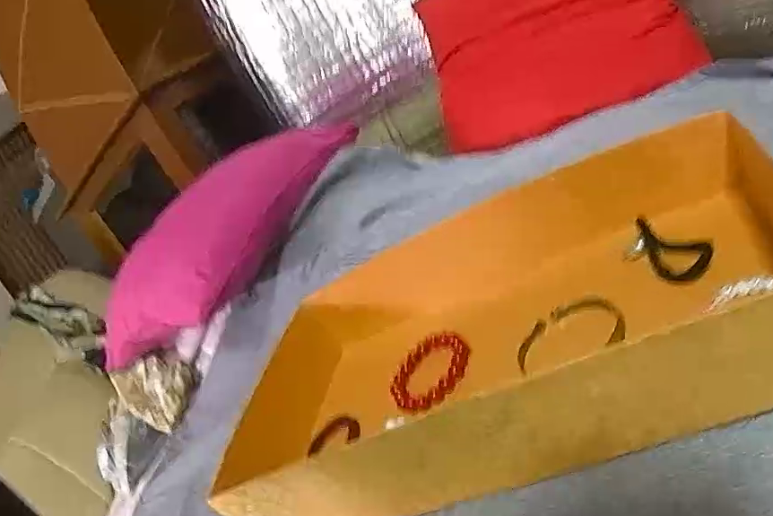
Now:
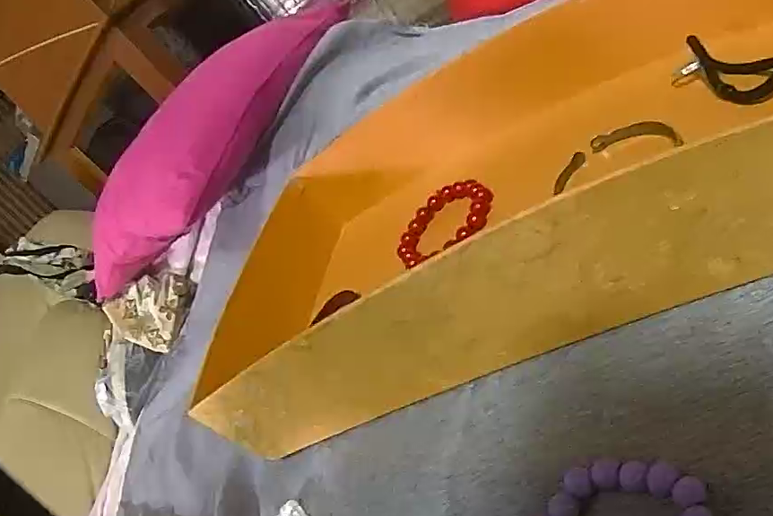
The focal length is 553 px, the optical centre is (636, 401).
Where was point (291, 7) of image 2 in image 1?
[307, 116]
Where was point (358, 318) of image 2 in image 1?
[358, 451]
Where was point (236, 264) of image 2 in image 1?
[248, 370]
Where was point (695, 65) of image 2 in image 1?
[641, 246]
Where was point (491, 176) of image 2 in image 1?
[470, 331]
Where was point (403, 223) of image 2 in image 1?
[396, 363]
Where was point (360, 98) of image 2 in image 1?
[364, 225]
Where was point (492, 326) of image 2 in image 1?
[461, 468]
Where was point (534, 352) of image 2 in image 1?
[493, 489]
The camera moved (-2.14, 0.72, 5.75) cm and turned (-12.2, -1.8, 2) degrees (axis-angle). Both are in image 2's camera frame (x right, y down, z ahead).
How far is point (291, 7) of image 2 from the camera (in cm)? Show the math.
In image 1: (307, 116)
Lens distortion: too large to triangulate
Depth by eye ≈ 65.9 cm
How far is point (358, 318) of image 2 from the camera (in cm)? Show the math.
In image 1: (358, 451)
Lens distortion: too large to triangulate
Depth by eye ≈ 17.4 cm
